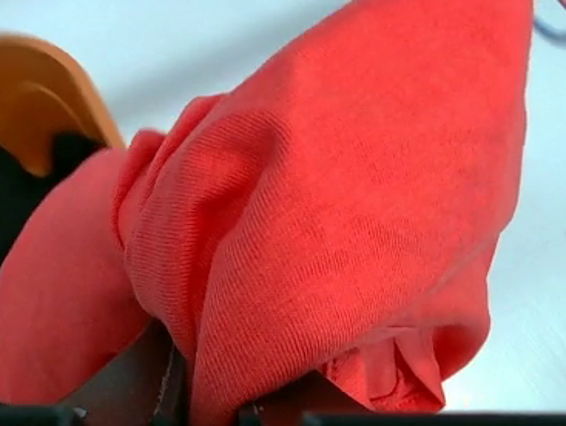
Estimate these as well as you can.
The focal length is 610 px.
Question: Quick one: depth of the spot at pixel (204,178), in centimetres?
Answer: 9.3 cm

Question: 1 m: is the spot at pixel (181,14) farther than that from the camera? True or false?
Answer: false

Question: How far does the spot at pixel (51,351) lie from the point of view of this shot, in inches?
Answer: 5.7 in

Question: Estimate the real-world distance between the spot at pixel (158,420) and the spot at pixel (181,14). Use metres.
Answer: 0.610 m

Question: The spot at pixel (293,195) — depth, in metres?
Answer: 0.089 m

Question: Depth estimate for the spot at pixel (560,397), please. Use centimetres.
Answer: 46.7 cm

